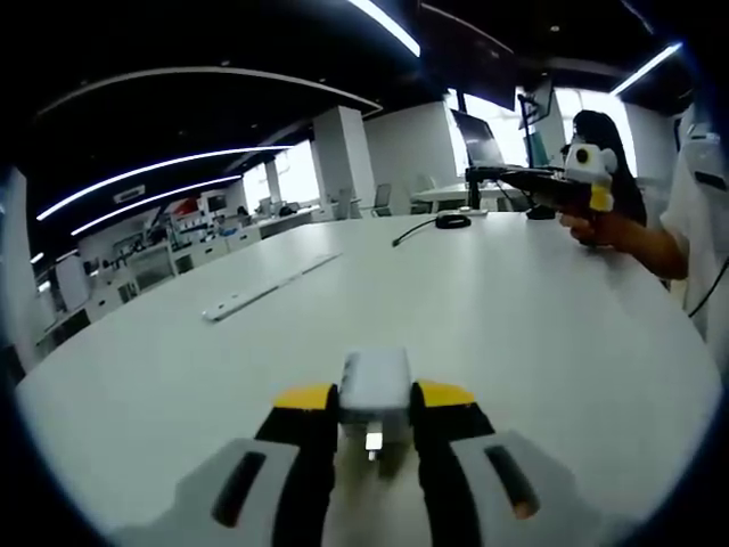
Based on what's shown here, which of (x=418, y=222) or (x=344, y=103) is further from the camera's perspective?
(x=344, y=103)

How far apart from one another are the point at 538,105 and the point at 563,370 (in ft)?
5.879

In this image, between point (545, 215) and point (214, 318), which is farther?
point (545, 215)

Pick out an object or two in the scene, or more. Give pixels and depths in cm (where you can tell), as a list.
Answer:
- long flat white strip (261, 292): 35.7 cm
- white bench (547, 331): 15.7 cm
- white charger adapter (375, 385): 10.5 cm
- black Type-C cable (442, 221)

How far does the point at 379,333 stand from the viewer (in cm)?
21.3

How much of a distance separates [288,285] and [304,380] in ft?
0.782

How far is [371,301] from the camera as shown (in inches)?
10.91

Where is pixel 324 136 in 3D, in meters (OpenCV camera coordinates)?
(-0.861, -2.560, 3.930)

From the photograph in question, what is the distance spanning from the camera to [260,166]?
5.647m

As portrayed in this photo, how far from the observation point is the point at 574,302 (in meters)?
0.177

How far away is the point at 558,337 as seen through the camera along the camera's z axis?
14.5 cm

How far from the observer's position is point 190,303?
1.217ft

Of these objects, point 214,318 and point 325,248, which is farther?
point 325,248

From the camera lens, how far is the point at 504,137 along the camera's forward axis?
347.1 cm

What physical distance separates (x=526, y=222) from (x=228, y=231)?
8.306 ft

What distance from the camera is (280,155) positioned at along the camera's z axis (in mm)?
5553

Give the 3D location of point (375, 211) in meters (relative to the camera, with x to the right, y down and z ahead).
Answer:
(0.080, -0.921, 3.529)

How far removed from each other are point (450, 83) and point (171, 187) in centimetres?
697.1
